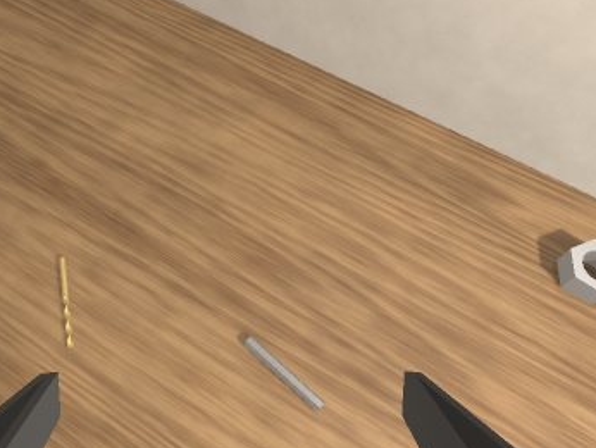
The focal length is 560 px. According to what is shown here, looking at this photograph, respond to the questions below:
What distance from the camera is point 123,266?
40.8 centimetres

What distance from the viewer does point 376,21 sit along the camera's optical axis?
769mm

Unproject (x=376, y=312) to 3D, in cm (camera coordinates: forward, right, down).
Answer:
(41.3, 5.5, 6.3)

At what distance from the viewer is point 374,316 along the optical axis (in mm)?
412

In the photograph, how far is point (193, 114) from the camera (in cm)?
48.0

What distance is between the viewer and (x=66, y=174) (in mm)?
439

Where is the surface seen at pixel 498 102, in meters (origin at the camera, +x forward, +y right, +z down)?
(0.777, 0.265, -0.162)

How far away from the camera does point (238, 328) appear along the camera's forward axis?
396 millimetres

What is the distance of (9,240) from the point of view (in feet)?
1.335

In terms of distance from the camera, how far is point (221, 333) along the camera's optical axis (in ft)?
1.289

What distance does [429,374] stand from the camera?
396mm
